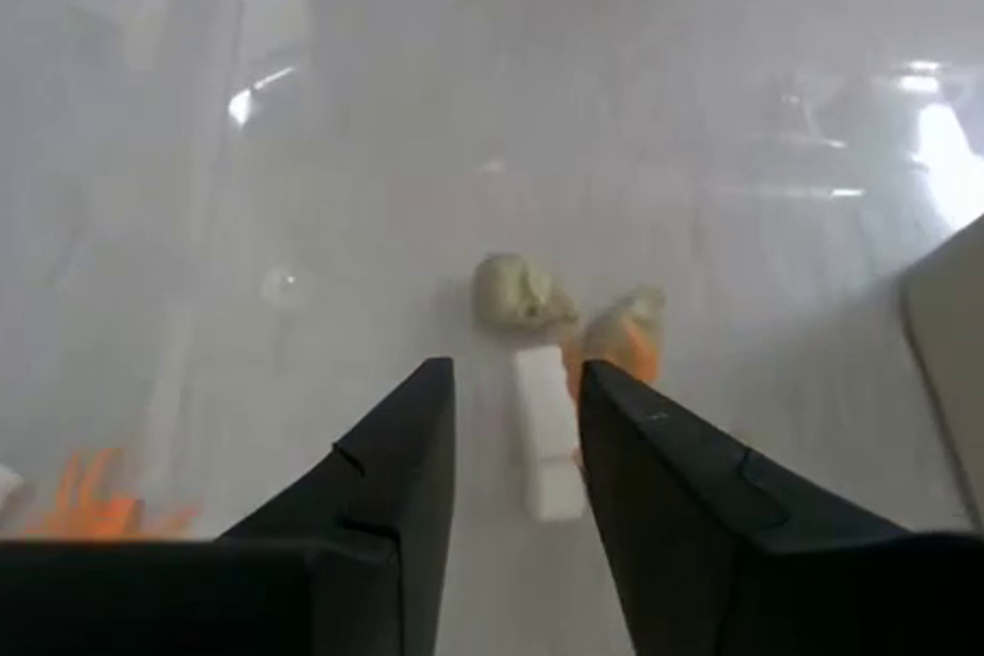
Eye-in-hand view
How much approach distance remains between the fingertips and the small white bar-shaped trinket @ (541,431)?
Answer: Approx. 31 mm.
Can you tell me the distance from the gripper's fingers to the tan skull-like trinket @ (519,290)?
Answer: Approx. 55 mm.
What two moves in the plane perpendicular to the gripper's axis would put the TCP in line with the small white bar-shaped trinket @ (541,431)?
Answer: Right by 5 mm and down by 25 mm.
